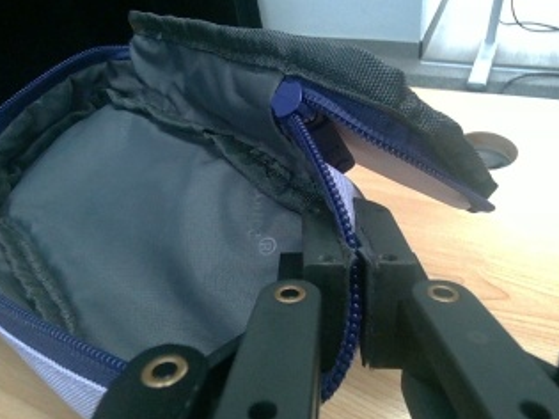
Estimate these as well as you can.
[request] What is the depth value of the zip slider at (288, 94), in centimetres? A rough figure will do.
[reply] Maybe 12 cm.
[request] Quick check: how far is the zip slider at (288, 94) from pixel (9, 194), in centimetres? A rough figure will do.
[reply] I get 19 cm.
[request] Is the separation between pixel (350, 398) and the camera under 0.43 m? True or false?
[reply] True.
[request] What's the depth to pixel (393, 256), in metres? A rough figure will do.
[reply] Roughly 0.08 m.
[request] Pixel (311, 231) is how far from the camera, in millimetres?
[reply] Estimated at 94 mm.
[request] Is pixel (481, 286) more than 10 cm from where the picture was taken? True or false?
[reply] True.
